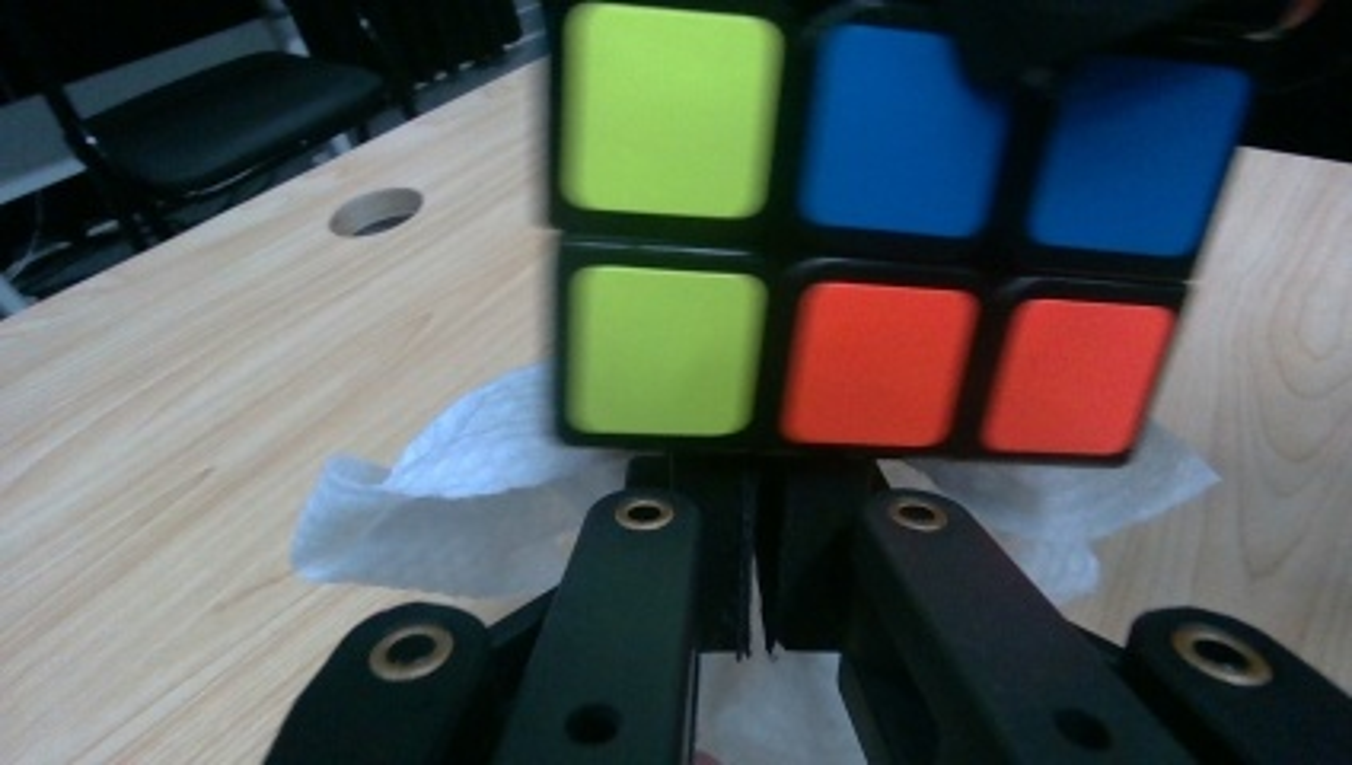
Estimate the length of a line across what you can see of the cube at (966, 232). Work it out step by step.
Real size ≈ 4.6 cm
Opposite edges: (559, 232), (1206, 232)
Size in pixels = 1206 − 559 = 647 px
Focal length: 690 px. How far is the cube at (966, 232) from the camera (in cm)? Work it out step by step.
Depth = focal length × real size / size in pixels = 690 × 4.6 / 647 = 4.9 cm
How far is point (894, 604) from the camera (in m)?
0.075
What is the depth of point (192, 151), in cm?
91.3
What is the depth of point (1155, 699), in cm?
6.5
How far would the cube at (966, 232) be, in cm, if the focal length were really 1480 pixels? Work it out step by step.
Depth = focal length × real size / size in pixels = 1480 × 4.6 / 647 = 10.5 cm
